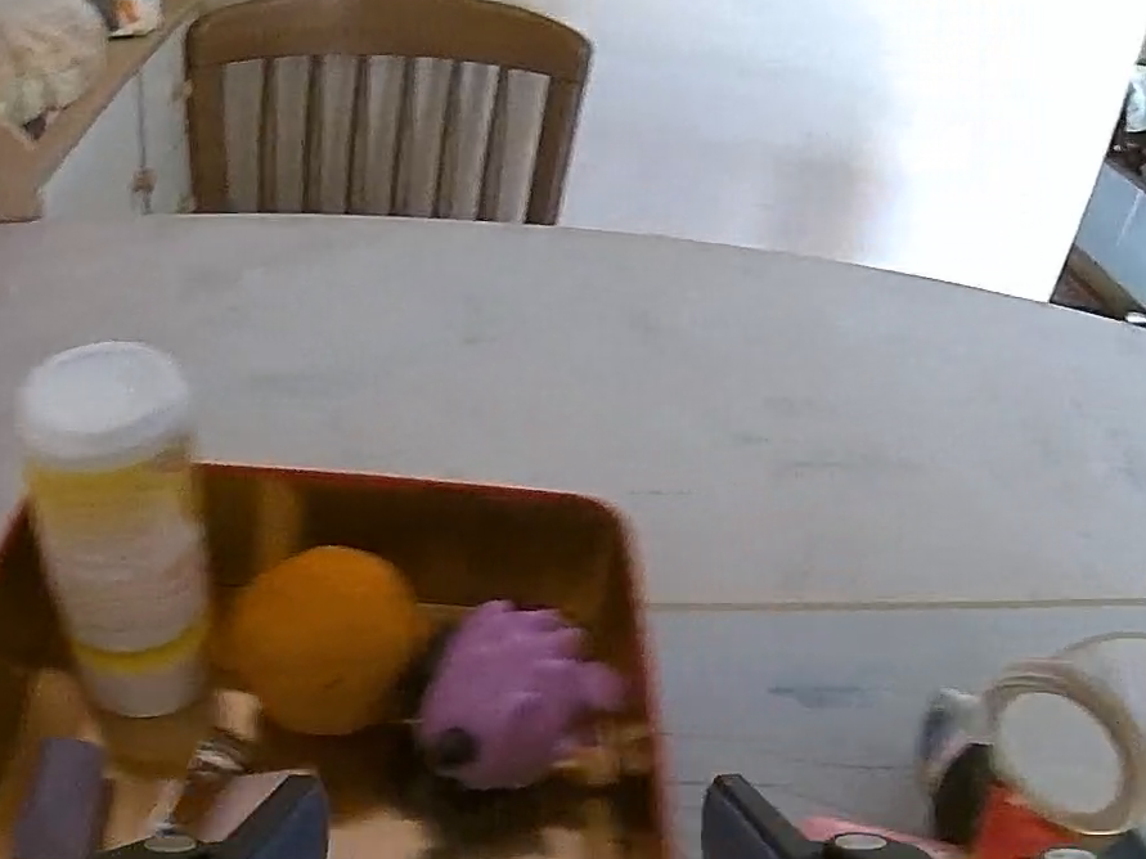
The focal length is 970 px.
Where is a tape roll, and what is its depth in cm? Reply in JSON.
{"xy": [1074, 749], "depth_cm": 29.3}
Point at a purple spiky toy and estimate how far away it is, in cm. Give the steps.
Pixel: (513, 691)
Edges: (435, 769), (576, 628)
Size in pixels = √((576 - 435)² + (769 - 628)²) = 199 px
Actual size ≈ 5.4 cm
Depth = focal length × actual size / size in pixels = 970 × 5.4 / 199 = 26.3 cm
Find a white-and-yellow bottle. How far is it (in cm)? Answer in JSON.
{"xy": [117, 545], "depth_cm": 22.6}
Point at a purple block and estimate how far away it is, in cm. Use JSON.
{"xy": [64, 803], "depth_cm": 23.5}
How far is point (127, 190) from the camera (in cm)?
74.5
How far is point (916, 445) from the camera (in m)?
0.446
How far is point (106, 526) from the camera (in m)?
0.221
